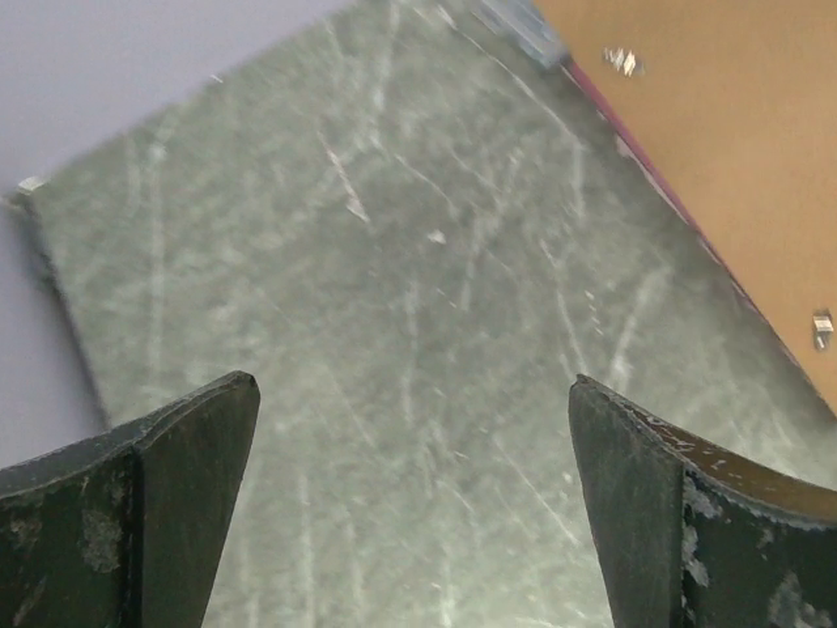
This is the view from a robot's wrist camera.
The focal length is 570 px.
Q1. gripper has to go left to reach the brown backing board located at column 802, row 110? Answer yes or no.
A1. No.

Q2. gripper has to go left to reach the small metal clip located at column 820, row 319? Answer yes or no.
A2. No.

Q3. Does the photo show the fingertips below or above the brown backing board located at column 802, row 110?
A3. Below.

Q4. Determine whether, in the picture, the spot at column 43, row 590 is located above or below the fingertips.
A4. Below.

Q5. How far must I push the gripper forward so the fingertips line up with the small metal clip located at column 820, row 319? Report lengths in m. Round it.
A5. 0.11 m.

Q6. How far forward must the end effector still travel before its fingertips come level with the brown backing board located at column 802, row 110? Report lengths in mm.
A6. 167 mm.

